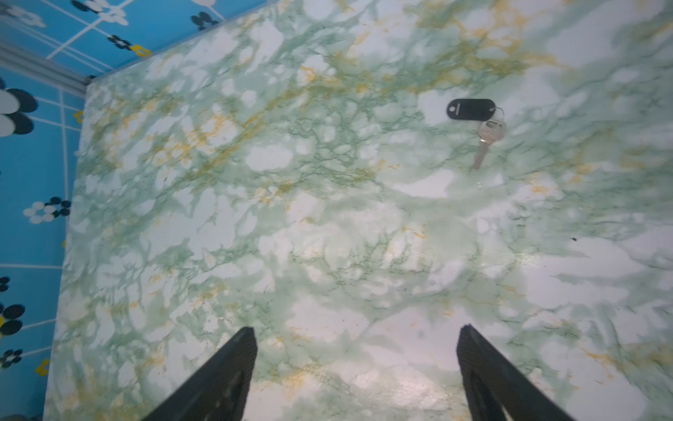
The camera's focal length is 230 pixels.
If the gripper travels 10 cm the way it's pointing, do its fingertips pass the point level with the key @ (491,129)?
(A) Yes
(B) No
=> (B) No
Would a straight-line move of 50 cm from the gripper's fingertips be too short to reach the black oblong tag?
(A) No
(B) Yes
=> (A) No
Does the gripper move toward the key when it travels right?
(A) No
(B) Yes
=> (B) Yes
